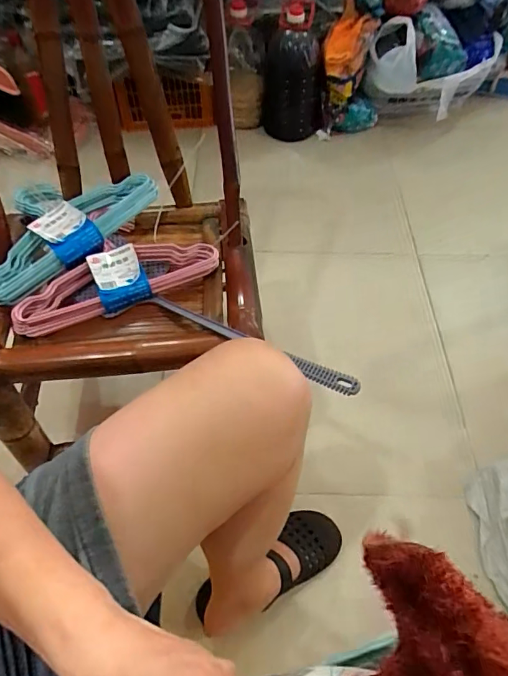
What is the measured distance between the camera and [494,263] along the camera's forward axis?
1134mm

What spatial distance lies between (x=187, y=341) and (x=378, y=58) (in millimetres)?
1218

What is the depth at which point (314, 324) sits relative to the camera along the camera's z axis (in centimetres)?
100.7

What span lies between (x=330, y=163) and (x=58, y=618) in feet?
4.391

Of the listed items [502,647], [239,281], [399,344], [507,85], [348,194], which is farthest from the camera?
[507,85]

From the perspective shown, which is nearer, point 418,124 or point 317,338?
point 317,338

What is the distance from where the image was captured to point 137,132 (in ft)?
4.793

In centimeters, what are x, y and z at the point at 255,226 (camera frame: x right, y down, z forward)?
(0.5, -32.9, 130.0)

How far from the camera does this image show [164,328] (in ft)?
2.068

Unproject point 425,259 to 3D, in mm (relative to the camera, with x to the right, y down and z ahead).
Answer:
(445, -204, 1137)

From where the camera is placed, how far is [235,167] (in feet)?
2.059

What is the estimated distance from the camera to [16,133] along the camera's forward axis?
4.281 ft

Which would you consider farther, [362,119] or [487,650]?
[362,119]

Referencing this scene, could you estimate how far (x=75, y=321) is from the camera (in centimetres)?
62.4

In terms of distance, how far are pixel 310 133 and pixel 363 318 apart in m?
0.787

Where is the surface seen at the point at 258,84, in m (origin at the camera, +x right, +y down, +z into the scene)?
(0.013, -0.773, 1.328)

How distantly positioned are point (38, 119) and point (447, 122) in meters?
1.327

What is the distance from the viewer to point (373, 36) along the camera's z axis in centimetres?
129.8

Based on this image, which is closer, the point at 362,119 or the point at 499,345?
the point at 499,345

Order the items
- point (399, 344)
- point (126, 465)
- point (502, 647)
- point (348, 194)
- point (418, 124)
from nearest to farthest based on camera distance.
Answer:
point (502, 647) → point (126, 465) → point (399, 344) → point (348, 194) → point (418, 124)

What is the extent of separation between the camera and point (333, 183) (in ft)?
4.407

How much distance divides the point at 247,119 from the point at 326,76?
280 mm

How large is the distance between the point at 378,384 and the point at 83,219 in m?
0.643
